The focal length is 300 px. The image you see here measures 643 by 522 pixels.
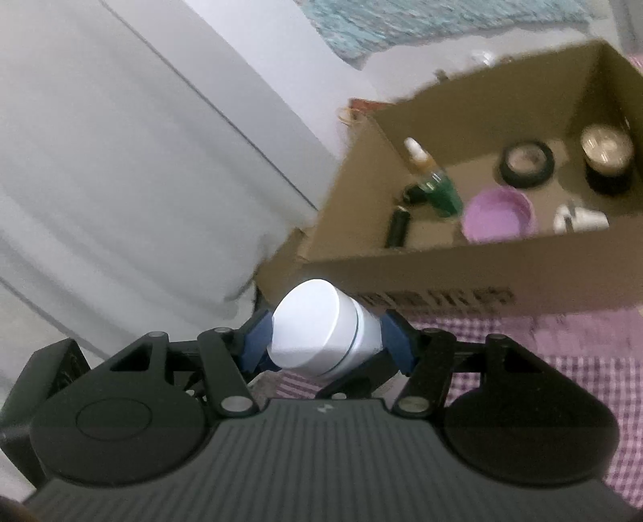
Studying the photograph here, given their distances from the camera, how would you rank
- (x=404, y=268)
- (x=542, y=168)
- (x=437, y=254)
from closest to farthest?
(x=437, y=254) → (x=404, y=268) → (x=542, y=168)

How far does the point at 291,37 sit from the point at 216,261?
3.251 ft

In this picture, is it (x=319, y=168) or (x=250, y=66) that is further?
(x=319, y=168)

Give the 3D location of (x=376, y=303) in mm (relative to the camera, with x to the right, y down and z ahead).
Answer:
(44, 50, 255)

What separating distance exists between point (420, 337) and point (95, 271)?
40.90 inches

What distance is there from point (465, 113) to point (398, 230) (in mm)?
162

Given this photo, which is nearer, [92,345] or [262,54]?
[92,345]

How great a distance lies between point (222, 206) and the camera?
117.6cm

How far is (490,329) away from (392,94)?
4.844 feet

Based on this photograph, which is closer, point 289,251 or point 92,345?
point 92,345

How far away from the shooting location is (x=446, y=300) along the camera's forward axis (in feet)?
0.700

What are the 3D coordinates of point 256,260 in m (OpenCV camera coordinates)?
(-0.304, 0.064, 1.304)

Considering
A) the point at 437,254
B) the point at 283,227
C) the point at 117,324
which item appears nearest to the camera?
the point at 437,254

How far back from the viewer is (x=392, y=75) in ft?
4.266

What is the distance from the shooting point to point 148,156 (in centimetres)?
93.3

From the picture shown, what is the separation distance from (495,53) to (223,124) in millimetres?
1267

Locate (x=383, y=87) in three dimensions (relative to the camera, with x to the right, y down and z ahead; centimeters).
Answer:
(29.9, -82.0, 137.5)

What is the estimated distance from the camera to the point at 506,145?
303 millimetres

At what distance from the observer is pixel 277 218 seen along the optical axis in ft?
4.525

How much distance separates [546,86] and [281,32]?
1116mm

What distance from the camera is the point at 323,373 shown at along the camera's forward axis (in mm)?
120

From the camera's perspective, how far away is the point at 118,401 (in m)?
0.047

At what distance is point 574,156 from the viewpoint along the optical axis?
232 mm
